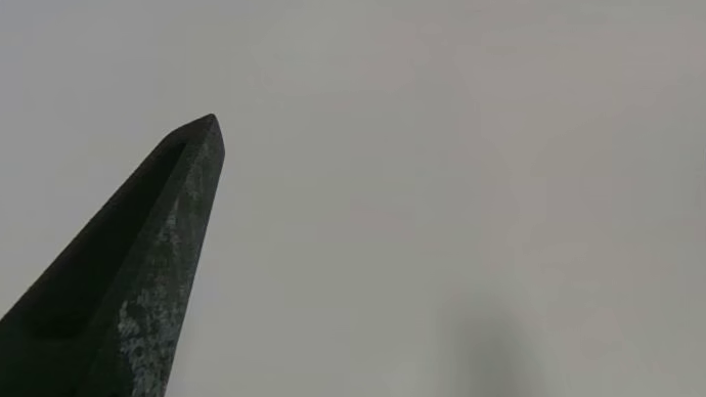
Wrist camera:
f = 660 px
Q: how far apart the spot at pixel (15, 327) and the spot at pixel (496, 23)
(Unit: mm) Answer in a sentence.
A: In the real scene, the spot at pixel (15, 327) and the spot at pixel (496, 23) are separated by 268 mm, point to point.
Q: The spot at pixel (62, 70) from the spot at pixel (315, 64), distance? (Unit: mm) Answer in a sentence.
A: The direct distance between the spot at pixel (62, 70) and the spot at pixel (315, 64) works out to 134 mm.
Q: distance camera the spot at pixel (15, 327)
(Unit: mm) Answer in a sentence.
A: The range from the camera to the spot at pixel (15, 327) is 79 mm.
Q: Compute the norm of the vector from the spot at pixel (131, 59) to the spot at pixel (593, 219). (Unit: mm) Answer in a sentence.
A: Going straight from the spot at pixel (131, 59) to the spot at pixel (593, 219) covers 241 mm.
Q: Looking at this photo, what's the depth of the spot at pixel (496, 23)? (Unit: mm) Tell me briefly.
A: The spot at pixel (496, 23) sits 305 mm from the camera.
Q: What's the camera depth reading for the spot at pixel (315, 64)? (Unit: mm) Answer in a sentence.
A: From where the picture was taken, the spot at pixel (315, 64) is about 309 mm away.
